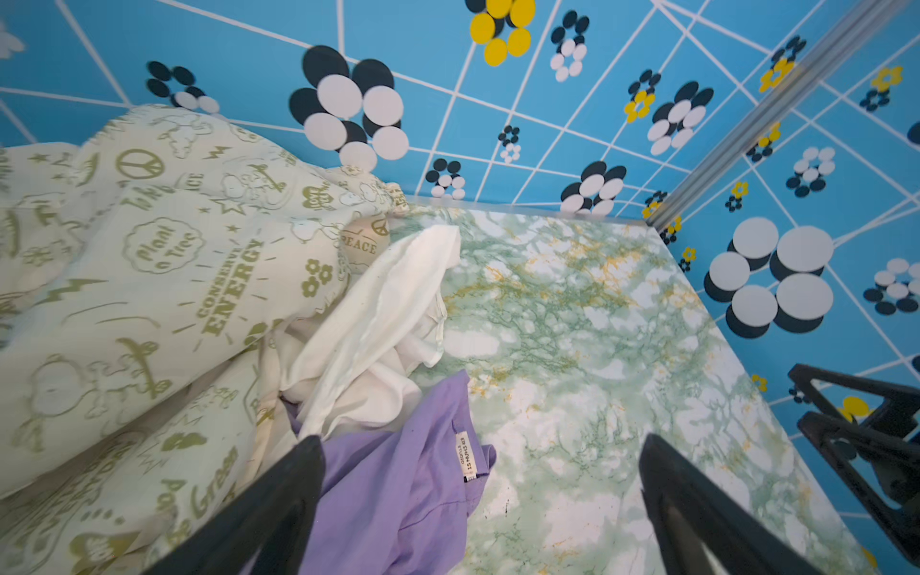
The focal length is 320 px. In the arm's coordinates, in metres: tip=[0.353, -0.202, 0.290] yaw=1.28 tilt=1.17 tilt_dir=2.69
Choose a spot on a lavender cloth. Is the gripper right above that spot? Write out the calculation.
Lavender cloth: at (397, 501)
Spot straight below the gripper: (380, 512)
Gap right in the picture ≈ 0.014 m
Gap up in the picture ≈ 0.007 m
Picture right, in the arm's axes = (cos(yaw), sin(yaw)) = (cos(1.28), sin(1.28)) = (0.287, 0.958)
Picture up, in the arm's axes = (-sin(yaw), cos(yaw)) = (-0.958, 0.287)
Move = gap right × picture right + gap up × picture up = 0.014 × (0.287, 0.958) + 0.007 × (-0.958, 0.287) = (-0.003, 0.015) m
Goal = tip + move = (0.353, -0.202) + (-0.003, 0.015) = (0.350, -0.187) m
Distance to move = √((-0.003)² + 0.015²) = 0.015 m
Lined up (within 0.02 m)? 0.015 < 0.02, so yes
